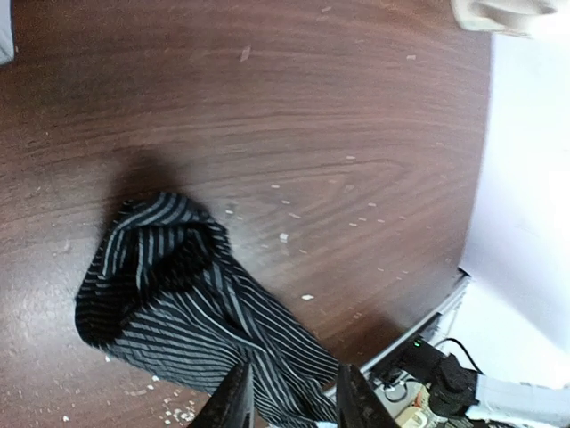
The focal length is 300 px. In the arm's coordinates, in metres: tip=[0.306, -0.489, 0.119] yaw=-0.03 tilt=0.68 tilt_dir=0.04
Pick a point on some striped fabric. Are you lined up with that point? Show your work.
Striped fabric: at (169, 303)
Where the gripper would land if it went straight down: (208, 284)
Error right in the image: about -0.022 m
Error up in the image: about -0.002 m
Image right, in the arm's axes = (cos(yaw), sin(yaw)) = (cos(-0.03), sin(-0.03)) = (1.000, -0.030)
Image up, in the arm's axes = (-sin(yaw), cos(yaw)) = (0.030, 1.000)
Move = error right * image right + error up * image up = -0.022 * (1.000, -0.030) + (-0.002) * (0.030, 1.000) = (-0.022, -0.001) m
Target = tip + move = (0.306, -0.489) + (-0.022, -0.001) = (0.284, -0.490) m
Length of the move = sqrt((-0.022)^2 + (-0.001)^2) = 0.022 m
Lined up (within 0.02 m)? 0.022 >= 0.02, so no
